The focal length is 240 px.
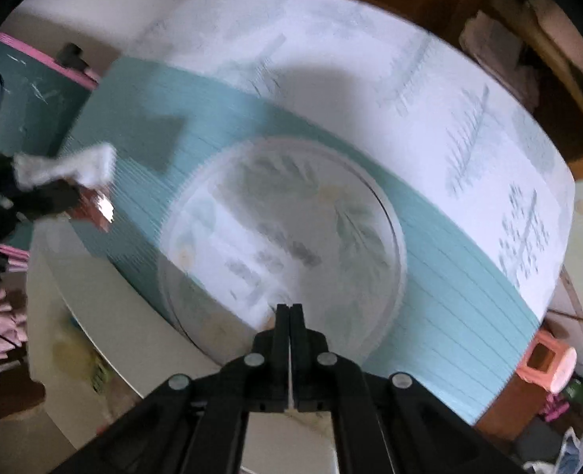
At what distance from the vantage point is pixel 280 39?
0.190 m

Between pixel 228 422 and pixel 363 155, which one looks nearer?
pixel 228 422

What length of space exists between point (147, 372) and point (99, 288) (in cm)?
8.6

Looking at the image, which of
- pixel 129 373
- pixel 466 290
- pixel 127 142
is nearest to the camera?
pixel 129 373

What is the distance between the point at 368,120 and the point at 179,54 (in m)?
0.233

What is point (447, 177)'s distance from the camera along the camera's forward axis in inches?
6.59

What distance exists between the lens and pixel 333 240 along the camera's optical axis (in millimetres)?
177

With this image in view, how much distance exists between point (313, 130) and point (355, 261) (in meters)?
0.108

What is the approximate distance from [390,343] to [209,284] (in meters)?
0.153

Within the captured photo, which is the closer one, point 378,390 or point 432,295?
point 378,390

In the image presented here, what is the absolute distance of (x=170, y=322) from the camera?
0.190 m

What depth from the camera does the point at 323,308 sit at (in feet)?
0.575

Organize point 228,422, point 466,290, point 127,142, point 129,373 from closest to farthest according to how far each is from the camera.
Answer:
point 228,422 → point 129,373 → point 466,290 → point 127,142

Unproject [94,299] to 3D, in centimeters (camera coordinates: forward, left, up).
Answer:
(13.3, 14.8, -4.5)

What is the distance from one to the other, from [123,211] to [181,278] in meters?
0.099

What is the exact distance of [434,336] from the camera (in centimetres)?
16.3

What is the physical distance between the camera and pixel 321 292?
17.6 cm

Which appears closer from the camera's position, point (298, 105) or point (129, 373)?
point (129, 373)

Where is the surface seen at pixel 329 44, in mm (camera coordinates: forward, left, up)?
(184, -38, 194)

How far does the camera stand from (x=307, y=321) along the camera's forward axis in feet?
0.578

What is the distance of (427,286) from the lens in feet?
0.546

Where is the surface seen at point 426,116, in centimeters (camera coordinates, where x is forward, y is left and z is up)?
(17.1, -12.0, 10.8)

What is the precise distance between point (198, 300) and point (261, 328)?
5.8cm
